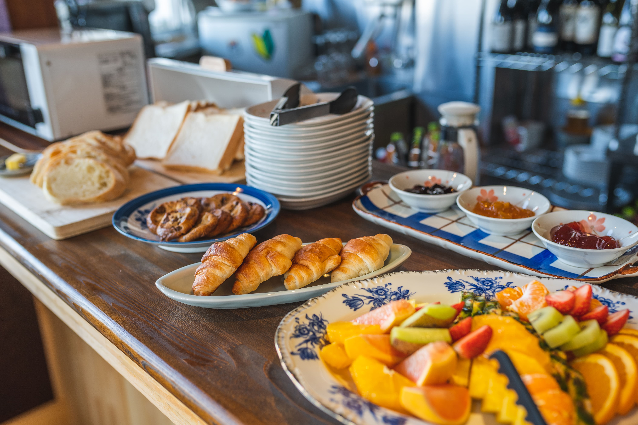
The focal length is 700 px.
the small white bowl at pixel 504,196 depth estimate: 35.1 in
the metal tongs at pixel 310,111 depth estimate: 36.7 in
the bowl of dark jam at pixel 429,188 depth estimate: 35.7 in
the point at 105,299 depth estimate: 30.9 in
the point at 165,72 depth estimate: 52.0 in
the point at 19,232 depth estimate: 37.6 in
